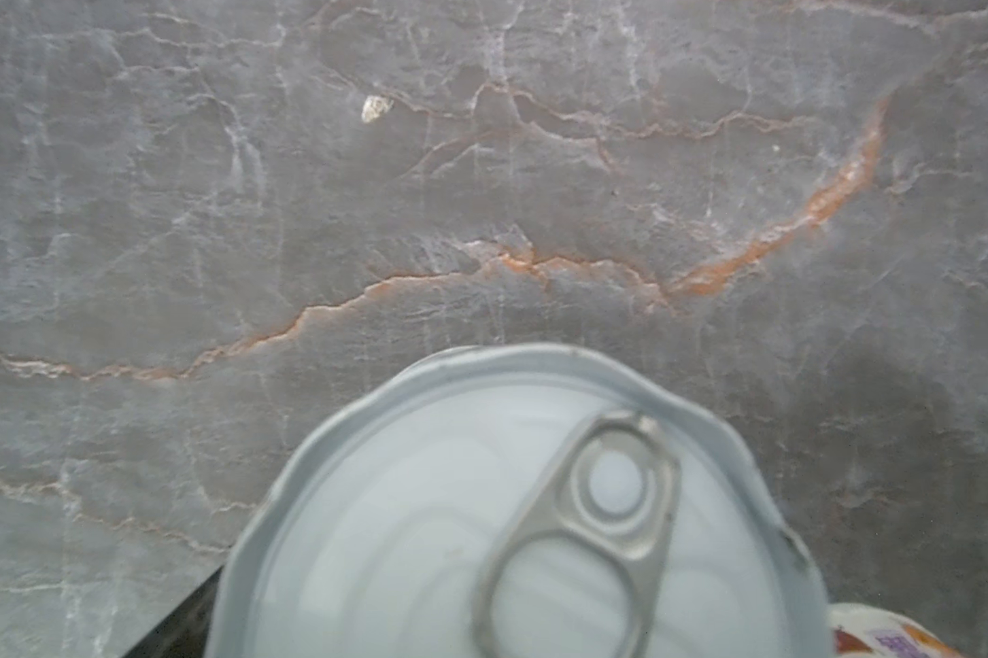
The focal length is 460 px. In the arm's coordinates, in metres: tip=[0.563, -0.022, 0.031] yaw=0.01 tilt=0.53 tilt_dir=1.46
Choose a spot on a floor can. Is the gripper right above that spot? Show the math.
Floor can: at (513, 550)
Where the gripper would land: (463, 578)
Error right in the image ≈ 0.003 m
Error up in the image ≈ 0.022 m
Image right, in the arm's axes = (cos(yaw), sin(yaw)) = (cos(0.01), sin(0.01)) = (1.000, 0.010)
Image up, in the arm's axes = (-sin(yaw), cos(yaw)) = (-0.010, 1.000)
Move = error right × image right + error up × image up = 0.003 × (1.000, 0.010) + 0.022 × (-0.010, 1.000) = (0.003, 0.022) m
New position = tip + move = (0.563, -0.022) + (0.003, 0.022) = (0.566, 0.000) m
Length of the move = √(0.003² + 0.022²) = 0.022 m
Lined up (within 0.02 m)? 0.022 ≥ 0.02, so no
